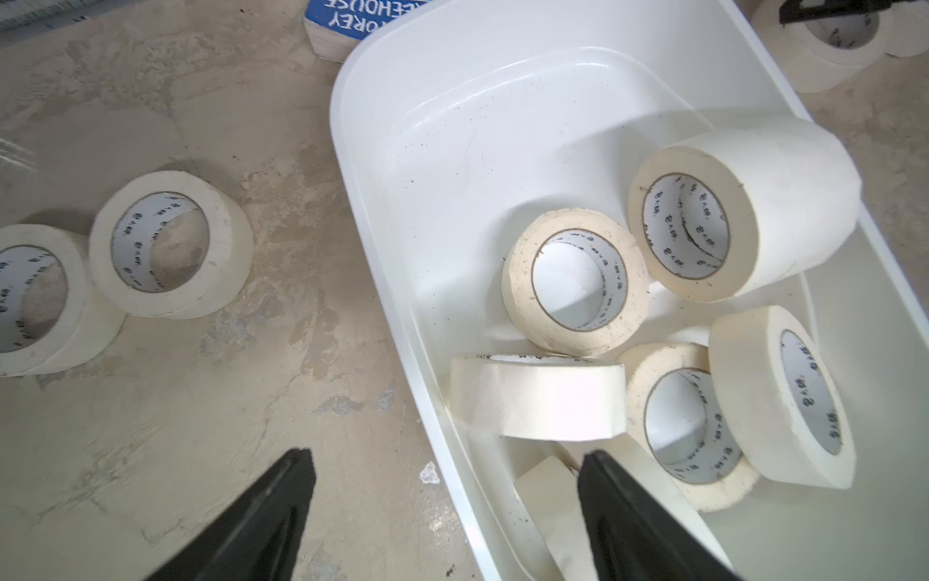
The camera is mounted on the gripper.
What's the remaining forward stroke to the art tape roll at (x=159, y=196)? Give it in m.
0.214 m
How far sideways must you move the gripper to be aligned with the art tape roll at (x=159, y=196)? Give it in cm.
24.7 cm to the left
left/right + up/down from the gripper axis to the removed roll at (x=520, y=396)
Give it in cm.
3.8 cm to the right, then 4.6 cm down
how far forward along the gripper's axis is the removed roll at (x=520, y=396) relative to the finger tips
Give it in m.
0.072 m
